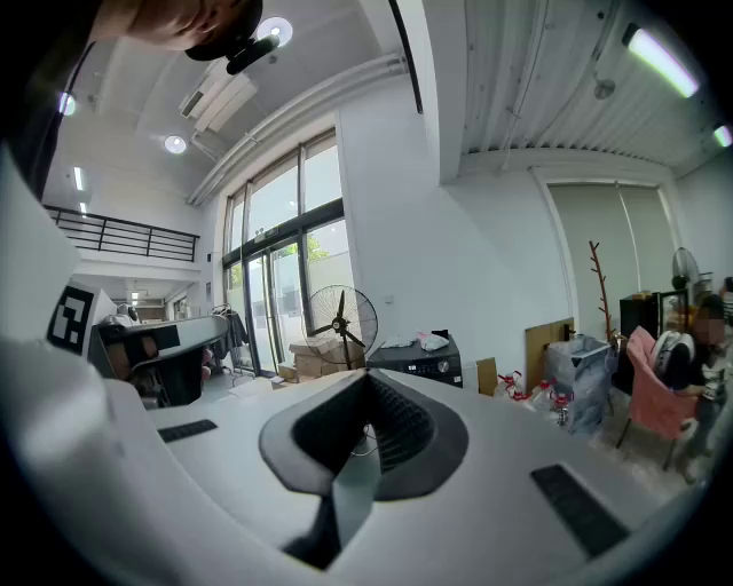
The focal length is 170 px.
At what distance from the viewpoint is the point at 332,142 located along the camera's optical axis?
2.547 metres

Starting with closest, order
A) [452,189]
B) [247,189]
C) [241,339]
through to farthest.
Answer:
[452,189]
[241,339]
[247,189]

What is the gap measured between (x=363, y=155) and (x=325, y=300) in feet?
6.317

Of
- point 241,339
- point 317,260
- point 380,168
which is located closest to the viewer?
point 380,168

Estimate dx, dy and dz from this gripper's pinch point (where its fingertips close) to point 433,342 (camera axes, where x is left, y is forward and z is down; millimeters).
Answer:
(-413, 909, 276)

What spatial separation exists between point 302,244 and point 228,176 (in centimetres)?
337.4

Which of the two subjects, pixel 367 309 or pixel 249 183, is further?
pixel 249 183

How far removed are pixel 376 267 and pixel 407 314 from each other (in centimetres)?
60.3

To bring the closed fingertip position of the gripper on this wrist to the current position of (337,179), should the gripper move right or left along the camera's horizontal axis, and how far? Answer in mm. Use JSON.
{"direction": "left", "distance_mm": 486}

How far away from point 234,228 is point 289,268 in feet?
8.398

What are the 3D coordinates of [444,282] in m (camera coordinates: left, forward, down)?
(-0.750, 1.609, -0.078)

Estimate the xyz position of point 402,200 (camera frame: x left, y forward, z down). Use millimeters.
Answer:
(-375, 1752, -978)

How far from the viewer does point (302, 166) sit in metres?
2.743

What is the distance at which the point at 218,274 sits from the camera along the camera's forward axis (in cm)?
356.7

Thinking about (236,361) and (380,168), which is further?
(236,361)

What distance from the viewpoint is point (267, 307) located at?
9.629 feet

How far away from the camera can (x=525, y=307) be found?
4.310 ft

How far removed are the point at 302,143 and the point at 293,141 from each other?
7.61 inches

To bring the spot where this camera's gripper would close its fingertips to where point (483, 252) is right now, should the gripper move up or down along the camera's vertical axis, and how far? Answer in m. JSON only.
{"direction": "up", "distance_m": 0.416}

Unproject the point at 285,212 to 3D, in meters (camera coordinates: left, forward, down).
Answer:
(1.531, 2.880, -1.448)

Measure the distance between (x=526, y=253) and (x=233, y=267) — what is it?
529.2 centimetres

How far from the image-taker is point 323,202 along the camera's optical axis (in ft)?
8.351

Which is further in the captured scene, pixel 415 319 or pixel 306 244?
pixel 306 244

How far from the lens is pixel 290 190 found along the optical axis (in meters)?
2.869

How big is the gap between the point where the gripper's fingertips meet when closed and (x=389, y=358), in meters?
1.029

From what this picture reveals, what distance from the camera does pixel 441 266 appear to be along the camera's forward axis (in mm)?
1620

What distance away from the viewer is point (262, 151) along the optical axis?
2.748 metres
